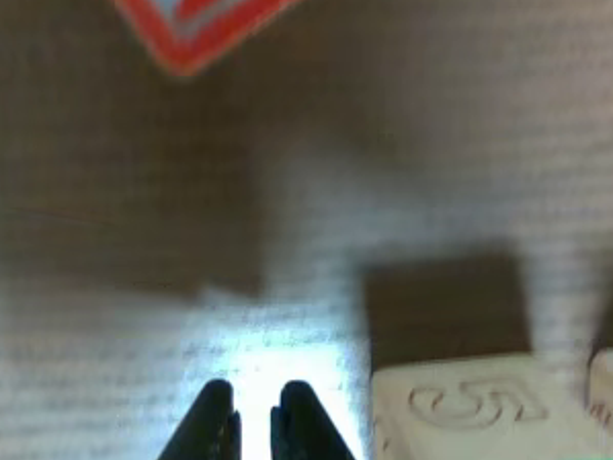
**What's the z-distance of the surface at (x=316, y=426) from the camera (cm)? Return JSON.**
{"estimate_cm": 8.1}

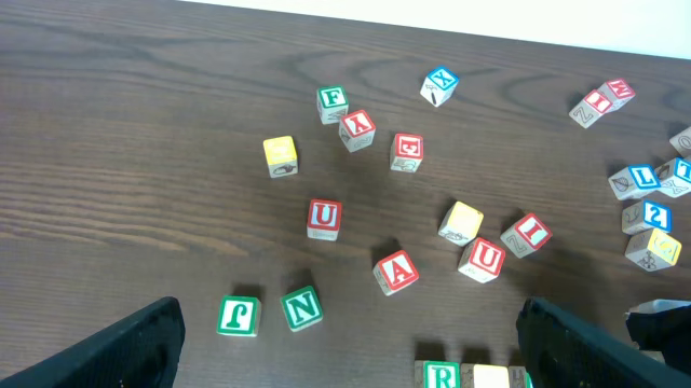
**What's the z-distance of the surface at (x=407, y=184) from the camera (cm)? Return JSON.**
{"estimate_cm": 39.3}

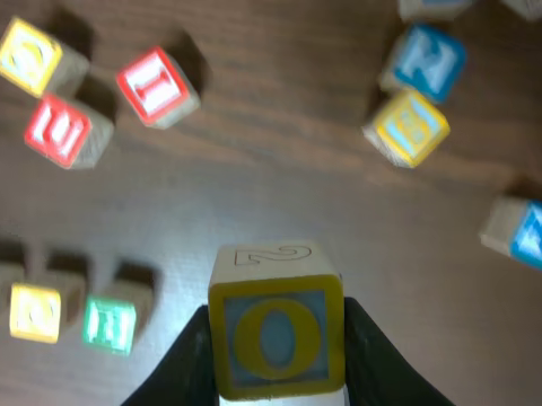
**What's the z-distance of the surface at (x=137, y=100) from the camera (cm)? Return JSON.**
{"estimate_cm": 19.7}

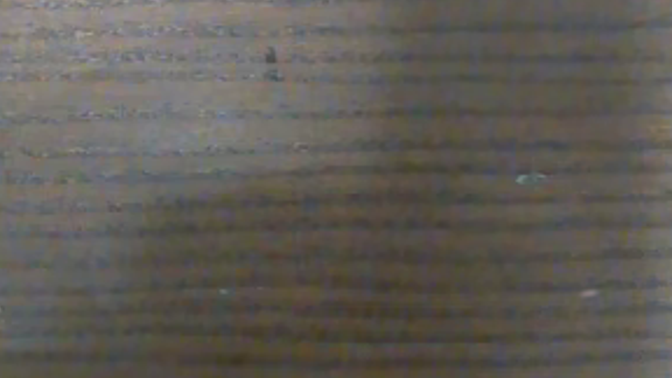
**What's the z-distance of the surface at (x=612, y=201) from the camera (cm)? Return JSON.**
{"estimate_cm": 10.3}

